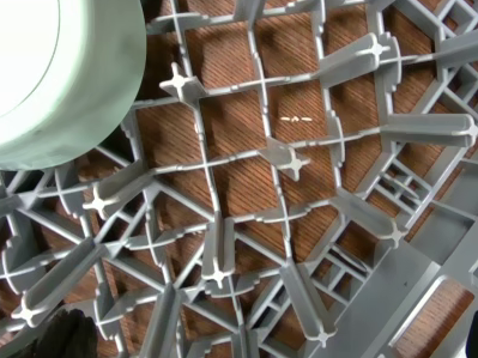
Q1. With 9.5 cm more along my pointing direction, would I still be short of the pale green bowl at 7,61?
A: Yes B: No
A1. B

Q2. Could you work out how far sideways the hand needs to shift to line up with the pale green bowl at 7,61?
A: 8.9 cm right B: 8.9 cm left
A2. B

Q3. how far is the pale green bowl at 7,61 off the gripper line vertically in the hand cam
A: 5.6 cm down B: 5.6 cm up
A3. B

